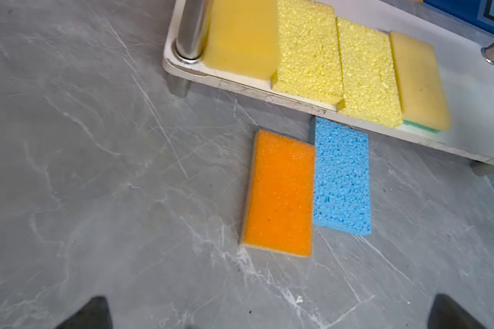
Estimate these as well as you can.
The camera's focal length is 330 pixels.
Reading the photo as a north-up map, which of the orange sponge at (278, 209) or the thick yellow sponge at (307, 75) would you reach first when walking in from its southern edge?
the orange sponge
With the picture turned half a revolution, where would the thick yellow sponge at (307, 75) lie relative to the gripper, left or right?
left
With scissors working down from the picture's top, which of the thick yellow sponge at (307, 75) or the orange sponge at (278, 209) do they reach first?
the thick yellow sponge
